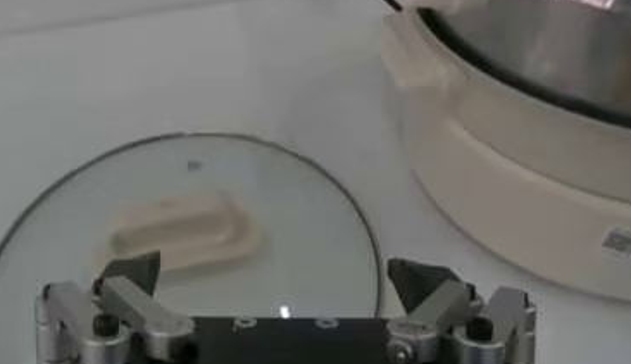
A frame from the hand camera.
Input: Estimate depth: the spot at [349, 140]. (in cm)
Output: 49.1 cm
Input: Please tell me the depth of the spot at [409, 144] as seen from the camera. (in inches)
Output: 17.9 in
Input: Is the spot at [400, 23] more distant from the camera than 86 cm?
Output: No
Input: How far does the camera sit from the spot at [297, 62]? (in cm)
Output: 56.7 cm
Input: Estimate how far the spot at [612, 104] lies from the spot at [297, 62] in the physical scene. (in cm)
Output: 32.8 cm
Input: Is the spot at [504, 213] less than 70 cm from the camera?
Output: Yes
